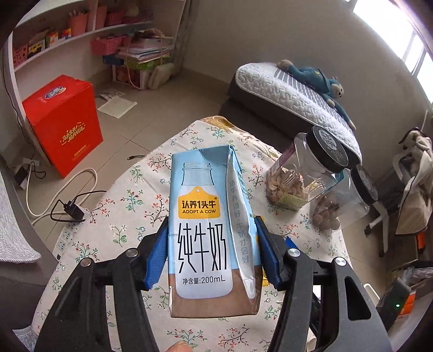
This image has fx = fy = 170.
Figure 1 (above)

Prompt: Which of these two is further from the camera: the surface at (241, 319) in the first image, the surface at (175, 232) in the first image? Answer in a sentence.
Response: Between the surface at (241, 319) in the first image and the surface at (175, 232) in the first image, the more distant from the lens is the surface at (241, 319) in the first image.

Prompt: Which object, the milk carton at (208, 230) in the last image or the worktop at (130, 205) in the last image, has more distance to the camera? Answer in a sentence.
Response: Depth comparison of the milk carton at (208, 230) in the last image and the worktop at (130, 205) in the last image: the farther is the worktop.

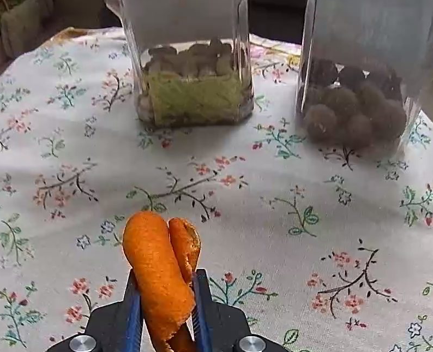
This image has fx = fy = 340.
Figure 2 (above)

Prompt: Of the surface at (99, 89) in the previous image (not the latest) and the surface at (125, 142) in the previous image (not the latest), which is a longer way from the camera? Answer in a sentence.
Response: Of the surface at (99, 89) in the previous image (not the latest) and the surface at (125, 142) in the previous image (not the latest), the one sitting further away is the surface at (99, 89) in the previous image (not the latest).

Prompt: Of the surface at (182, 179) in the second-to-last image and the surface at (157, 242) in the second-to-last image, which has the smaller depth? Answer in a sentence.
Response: Of the surface at (182, 179) in the second-to-last image and the surface at (157, 242) in the second-to-last image, the one in front from the camera's view is the surface at (157, 242) in the second-to-last image.

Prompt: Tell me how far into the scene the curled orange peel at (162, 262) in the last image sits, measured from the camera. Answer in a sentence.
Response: The curled orange peel at (162, 262) in the last image sits 10.7 centimetres from the camera.

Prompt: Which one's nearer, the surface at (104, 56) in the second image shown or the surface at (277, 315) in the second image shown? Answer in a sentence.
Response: Of the surface at (104, 56) in the second image shown and the surface at (277, 315) in the second image shown, nearest the camera position is the surface at (277, 315) in the second image shown.

